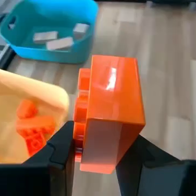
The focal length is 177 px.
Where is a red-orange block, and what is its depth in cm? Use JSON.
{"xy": [111, 111], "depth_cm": 6.4}
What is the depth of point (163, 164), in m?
0.054
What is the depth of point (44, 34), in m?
0.453
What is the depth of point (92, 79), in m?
0.073
